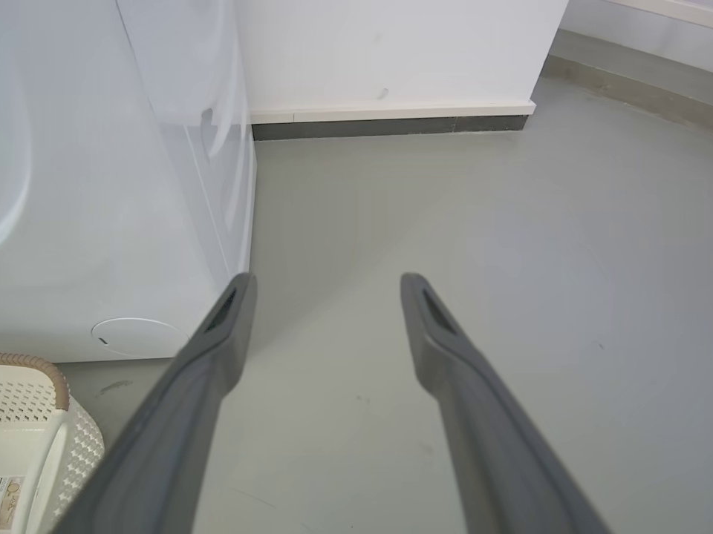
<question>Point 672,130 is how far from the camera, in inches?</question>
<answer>approximately 40.2 in</answer>
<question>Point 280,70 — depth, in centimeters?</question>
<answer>approximately 78.1 cm</answer>
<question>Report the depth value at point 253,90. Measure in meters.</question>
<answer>approximately 0.808 m</answer>
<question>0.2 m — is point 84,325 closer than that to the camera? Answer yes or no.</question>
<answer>no</answer>
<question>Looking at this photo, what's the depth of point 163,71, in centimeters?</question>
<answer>approximately 25.3 cm</answer>
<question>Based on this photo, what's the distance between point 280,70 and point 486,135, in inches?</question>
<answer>approximately 21.0 in</answer>
